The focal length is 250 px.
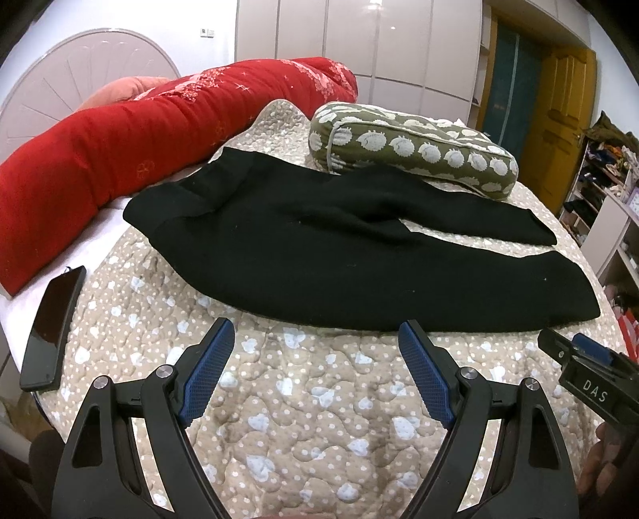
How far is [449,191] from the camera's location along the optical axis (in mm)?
347

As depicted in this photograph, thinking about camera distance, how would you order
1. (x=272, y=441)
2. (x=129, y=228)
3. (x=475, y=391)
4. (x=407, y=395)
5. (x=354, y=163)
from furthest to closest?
(x=354, y=163)
(x=129, y=228)
(x=407, y=395)
(x=272, y=441)
(x=475, y=391)

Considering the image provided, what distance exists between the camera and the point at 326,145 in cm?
35.0

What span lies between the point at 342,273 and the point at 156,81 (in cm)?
108.4

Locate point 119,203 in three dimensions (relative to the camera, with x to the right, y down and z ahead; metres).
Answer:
(-0.312, -0.092, 0.291)

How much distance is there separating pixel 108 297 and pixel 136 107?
0.977 ft

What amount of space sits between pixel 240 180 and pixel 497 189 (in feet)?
1.469

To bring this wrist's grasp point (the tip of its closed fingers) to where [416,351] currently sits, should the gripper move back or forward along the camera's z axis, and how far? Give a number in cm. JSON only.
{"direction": "back", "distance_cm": 3.4}

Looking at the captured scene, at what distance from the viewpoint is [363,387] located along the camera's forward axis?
0.469 feet

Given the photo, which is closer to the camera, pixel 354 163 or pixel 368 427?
pixel 368 427

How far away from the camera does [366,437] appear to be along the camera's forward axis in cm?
11.7

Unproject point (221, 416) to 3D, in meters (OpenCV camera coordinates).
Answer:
(-0.057, 0.094, 0.119)

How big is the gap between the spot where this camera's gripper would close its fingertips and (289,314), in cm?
4.6

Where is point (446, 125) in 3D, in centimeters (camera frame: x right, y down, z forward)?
(28.7, -29.8, 42.8)

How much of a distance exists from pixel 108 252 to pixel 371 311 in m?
0.300

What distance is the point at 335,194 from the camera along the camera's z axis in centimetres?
28.4

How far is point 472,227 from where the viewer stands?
0.280 metres

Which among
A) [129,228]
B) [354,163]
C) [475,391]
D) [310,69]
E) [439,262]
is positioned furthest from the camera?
[310,69]

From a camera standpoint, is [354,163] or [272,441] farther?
[354,163]

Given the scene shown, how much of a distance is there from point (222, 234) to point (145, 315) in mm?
109

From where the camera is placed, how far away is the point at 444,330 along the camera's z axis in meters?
0.173

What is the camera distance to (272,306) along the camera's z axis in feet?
0.567

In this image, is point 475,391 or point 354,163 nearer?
point 475,391

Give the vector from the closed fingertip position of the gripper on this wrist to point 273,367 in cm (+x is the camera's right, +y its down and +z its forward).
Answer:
(-2.8, 3.5, 2.0)

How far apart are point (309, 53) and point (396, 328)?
2211mm

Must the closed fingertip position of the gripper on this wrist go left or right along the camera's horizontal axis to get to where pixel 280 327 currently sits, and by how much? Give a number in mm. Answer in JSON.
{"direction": "left", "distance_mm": 26}

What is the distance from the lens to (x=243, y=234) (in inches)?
9.30
